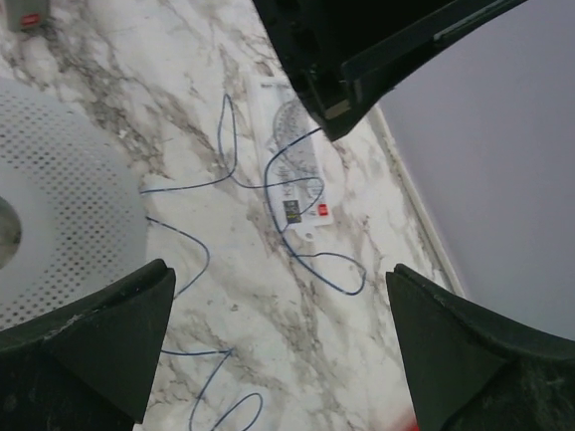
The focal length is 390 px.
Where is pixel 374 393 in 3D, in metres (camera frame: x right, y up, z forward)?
(0.098, -0.200, 0.432)

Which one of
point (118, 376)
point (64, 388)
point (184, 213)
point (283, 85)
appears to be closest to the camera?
point (64, 388)

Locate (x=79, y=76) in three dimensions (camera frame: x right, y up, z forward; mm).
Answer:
(-178, 119, 335)

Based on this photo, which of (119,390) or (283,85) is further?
(283,85)

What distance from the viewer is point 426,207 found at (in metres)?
0.549

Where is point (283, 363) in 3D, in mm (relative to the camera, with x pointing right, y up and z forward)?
(-4, -145, 379)

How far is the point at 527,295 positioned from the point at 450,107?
26.1 cm

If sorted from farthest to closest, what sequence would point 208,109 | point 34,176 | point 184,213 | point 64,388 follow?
point 208,109 > point 184,213 > point 34,176 > point 64,388

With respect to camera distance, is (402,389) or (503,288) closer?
(402,389)

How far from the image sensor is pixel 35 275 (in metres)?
0.232

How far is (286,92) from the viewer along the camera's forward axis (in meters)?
0.451

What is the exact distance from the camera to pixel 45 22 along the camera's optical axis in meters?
0.326

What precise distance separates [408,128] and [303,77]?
1.397 feet

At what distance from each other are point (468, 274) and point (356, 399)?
0.255 meters

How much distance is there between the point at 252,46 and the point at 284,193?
0.569ft

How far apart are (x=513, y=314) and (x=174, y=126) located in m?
0.491

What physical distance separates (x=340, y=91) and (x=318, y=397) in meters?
0.347

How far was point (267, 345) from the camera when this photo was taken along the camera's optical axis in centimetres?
37.5

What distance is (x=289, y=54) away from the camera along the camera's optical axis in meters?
0.140

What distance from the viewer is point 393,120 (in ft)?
1.780

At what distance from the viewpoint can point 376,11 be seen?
12.5cm

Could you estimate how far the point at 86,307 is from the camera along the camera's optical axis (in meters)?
0.099

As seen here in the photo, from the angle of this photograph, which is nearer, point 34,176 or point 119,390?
point 119,390
